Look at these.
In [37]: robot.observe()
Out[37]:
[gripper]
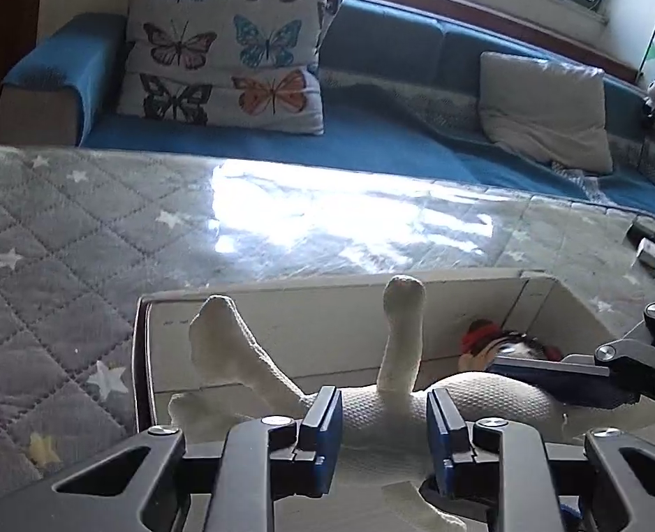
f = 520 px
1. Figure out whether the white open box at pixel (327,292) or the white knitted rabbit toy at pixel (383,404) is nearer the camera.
the white knitted rabbit toy
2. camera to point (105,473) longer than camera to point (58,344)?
nope
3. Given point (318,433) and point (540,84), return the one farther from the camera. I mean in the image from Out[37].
Point (540,84) is the more distant one.
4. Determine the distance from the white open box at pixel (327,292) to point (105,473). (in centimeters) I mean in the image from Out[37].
Straight line: 20.0 cm.
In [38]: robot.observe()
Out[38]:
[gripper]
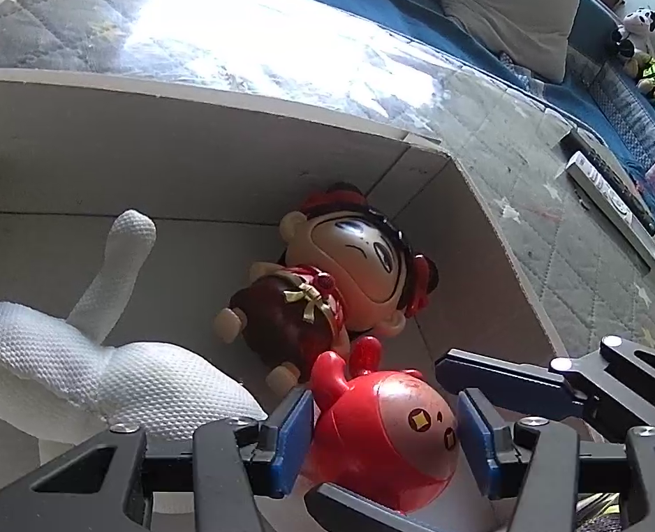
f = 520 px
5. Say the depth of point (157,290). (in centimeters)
Approximately 21.1 cm.
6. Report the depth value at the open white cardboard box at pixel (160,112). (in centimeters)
About 18.1 cm.
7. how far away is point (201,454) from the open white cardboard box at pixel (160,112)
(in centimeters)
13.5 cm
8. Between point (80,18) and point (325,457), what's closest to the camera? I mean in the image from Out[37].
Looks like point (325,457).
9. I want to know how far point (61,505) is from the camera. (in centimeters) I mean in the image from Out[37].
Looks like 6.5 cm.
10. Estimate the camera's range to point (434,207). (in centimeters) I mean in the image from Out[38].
26.6 cm.
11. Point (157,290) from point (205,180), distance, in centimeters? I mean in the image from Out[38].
About 5.1 cm, straight-line.
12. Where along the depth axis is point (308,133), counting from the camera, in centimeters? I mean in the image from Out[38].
Depth: 21.6 cm.
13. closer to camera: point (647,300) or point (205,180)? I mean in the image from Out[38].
Point (205,180) is nearer the lens.
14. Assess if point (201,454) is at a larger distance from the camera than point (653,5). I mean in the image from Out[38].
nope
